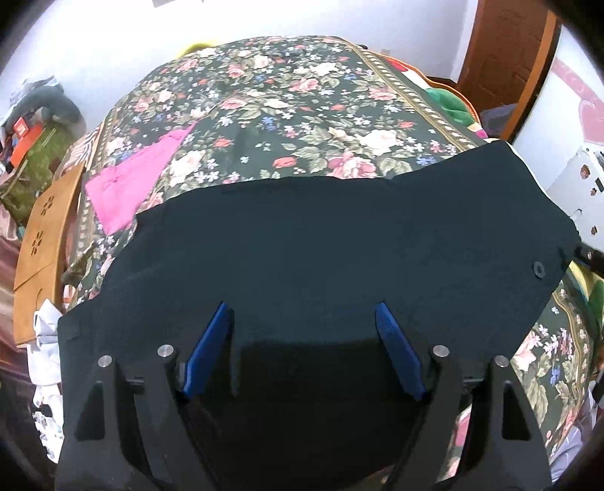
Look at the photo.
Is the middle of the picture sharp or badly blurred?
The middle of the picture looks reasonably sharp.

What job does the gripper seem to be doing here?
Handling or folding clothing

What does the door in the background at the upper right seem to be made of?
Brown wood

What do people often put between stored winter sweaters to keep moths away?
Cedar blocks or mothballs

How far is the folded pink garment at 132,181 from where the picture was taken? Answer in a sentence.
The image puts the folded pink garment at 132,181 at a depth of 31.9 cm.

